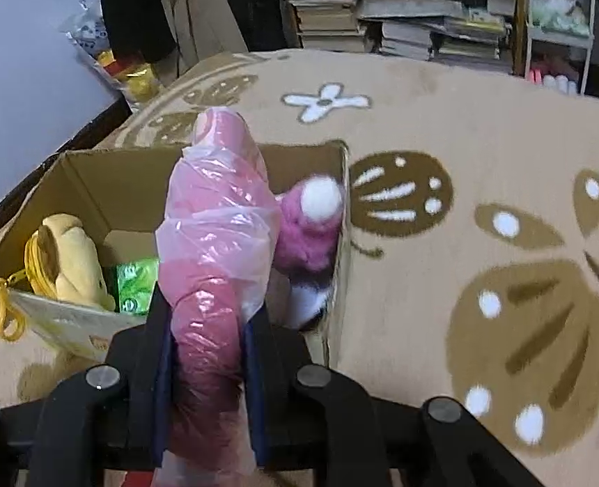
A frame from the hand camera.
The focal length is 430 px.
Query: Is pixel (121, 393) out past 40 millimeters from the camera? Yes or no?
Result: yes
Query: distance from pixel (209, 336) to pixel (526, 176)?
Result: 404 millimeters
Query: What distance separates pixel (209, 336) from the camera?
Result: 94 millimeters
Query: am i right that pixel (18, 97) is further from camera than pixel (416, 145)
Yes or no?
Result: yes
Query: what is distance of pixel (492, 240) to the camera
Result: 353 millimeters
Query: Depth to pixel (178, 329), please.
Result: 94 millimeters
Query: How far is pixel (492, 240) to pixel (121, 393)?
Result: 347 millimeters
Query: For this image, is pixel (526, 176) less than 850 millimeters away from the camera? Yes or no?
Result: yes
